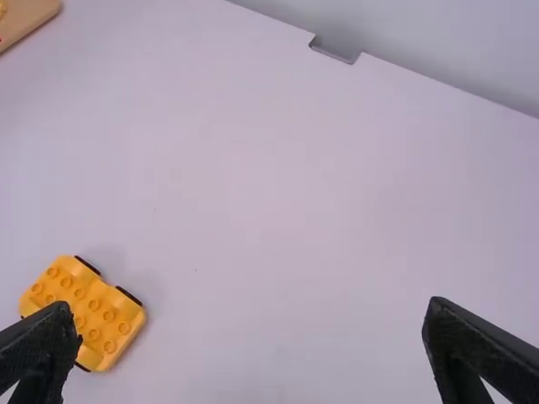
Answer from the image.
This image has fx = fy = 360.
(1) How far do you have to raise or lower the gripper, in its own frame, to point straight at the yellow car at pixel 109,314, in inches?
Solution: Down by 5.3 inches
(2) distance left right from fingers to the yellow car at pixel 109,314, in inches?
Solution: Left by 4.2 inches
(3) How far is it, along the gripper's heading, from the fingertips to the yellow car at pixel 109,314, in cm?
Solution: 13.5 centimetres
